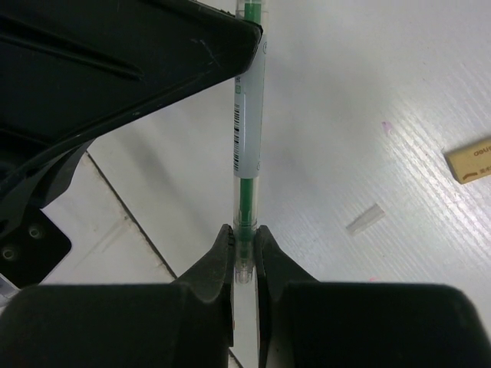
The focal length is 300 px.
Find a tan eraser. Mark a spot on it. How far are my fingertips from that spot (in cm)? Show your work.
Where the fingertips would meet: pixel (245, 233), depth: about 14.9 cm
Tan eraser: pixel (469, 162), depth: about 20.4 cm
Forward = object depth - fingertip depth = 20.4 - 14.9 = 5.5 cm
Right of the fingertips: about 15.3 cm
Down from the fingertips: about -3.9 cm
Total distance = sqrt(forward^2 + right^2 + down^2) = sqrt(5.5^2 + 15.3^2 + (-3.9)^2) = 16.7 cm
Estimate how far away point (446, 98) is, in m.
0.212
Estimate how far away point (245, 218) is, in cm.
11.9
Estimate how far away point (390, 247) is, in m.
0.246
